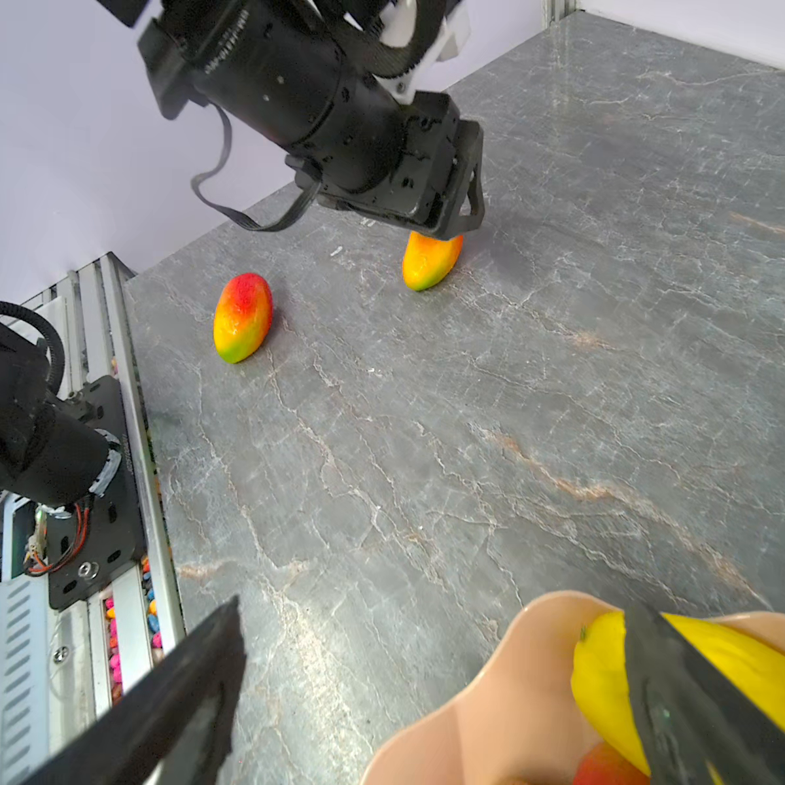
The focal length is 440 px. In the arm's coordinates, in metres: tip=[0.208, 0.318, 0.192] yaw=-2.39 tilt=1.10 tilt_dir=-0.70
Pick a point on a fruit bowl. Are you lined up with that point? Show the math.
Fruit bowl: at (510, 729)
Spot straight below the gripper: (493, 670)
Gap right in the image ~ 0.004 m
Gap up in the image ~ -0.020 m
Image right, in the arm's axes = (cos(yaw), sin(yaw)) = (cos(-2.39), sin(-2.39)) = (-0.731, -0.683)
Image up, in the arm's axes = (-sin(yaw), cos(yaw)) = (0.683, -0.731)
Move = gap right * image right + gap up * image up = 0.004 * (-0.731, -0.683) + (-0.020) * (0.683, -0.731) = (-0.017, 0.012) m
New position = tip + move = (0.208, 0.318) + (-0.017, 0.012) = (0.191, 0.330) m
Length of the move = sqrt((-0.017)**2 + 0.012**2) = 0.021 m
Lined up (within 0.02 m)? 0.021 >= 0.02, so no
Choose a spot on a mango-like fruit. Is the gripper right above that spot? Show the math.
Mango-like fruit: at (244, 309)
Spot straight below the gripper: (493, 670)
Gap right in the image ~ -0.201 m
Gap up in the image ~ 0.264 m
Image right, in the arm's axes = (cos(yaw), sin(yaw)) = (cos(-2.39), sin(-2.39)) = (-0.731, -0.683)
Image up, in the arm's axes = (-sin(yaw), cos(yaw)) = (0.683, -0.731)
Move = gap right * image right + gap up * image up = -0.201 * (-0.731, -0.683) + 0.264 * (0.683, -0.731) = (0.327, -0.056) m
New position = tip + move = (0.208, 0.318) + (0.327, -0.056) = (0.535, 0.262) m
Length of the move = sqrt(0.327**2 + (-0.056)**2) = 0.332 m
Lined up (within 0.02 m)? 0.332 >= 0.02, so no
